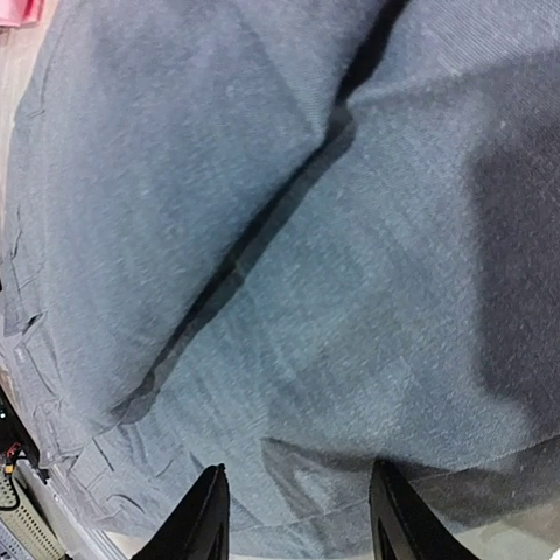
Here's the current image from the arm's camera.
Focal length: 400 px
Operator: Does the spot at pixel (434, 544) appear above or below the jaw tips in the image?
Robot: below
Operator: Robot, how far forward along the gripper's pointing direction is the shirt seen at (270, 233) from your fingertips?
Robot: 0.034 m
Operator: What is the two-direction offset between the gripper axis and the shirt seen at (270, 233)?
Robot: 0.007 m left, 0.055 m up
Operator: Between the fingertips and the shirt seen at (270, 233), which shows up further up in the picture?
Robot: the shirt seen at (270, 233)
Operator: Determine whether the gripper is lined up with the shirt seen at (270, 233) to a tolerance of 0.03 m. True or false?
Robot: false
